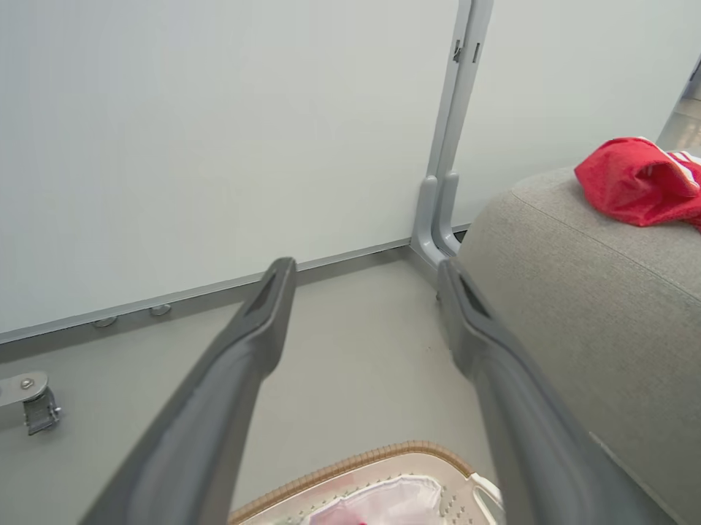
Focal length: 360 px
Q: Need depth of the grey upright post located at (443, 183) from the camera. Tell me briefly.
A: I'd estimate 812 mm.
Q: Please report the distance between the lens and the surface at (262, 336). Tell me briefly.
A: Around 76 mm.
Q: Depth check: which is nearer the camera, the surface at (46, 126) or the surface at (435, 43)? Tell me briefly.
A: The surface at (46, 126) is closer to the camera.
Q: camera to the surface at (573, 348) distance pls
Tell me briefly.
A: Roughly 441 mm.
